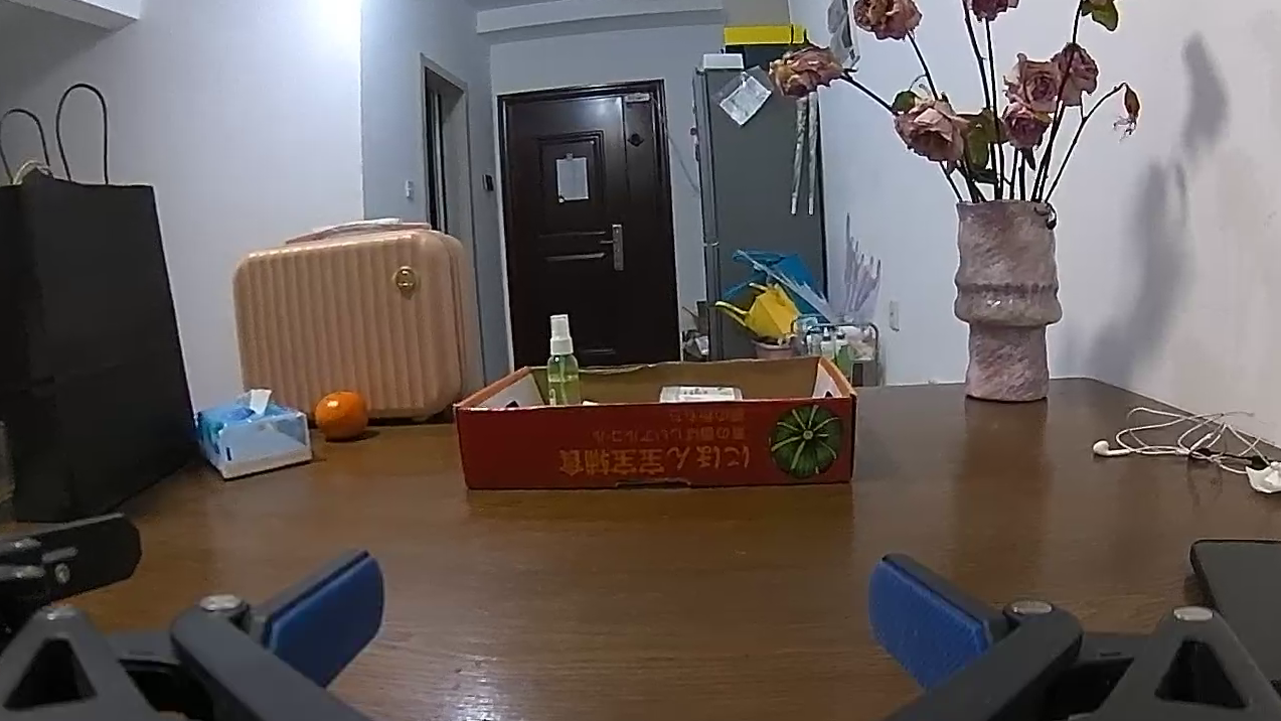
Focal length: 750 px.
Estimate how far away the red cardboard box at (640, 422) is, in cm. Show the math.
True size: about 32.3 cm
Edges: (456, 427), (855, 418)
Size in the image = sqrt((855 - 456)^2 + (427 - 418)^2) = 399 px
Distance from the camera = focal length * true size / size in the image = 750 * 32.3 / 399 = 60.7 cm
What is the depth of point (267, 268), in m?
0.869
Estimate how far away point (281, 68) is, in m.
2.894
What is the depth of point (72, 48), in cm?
293.8
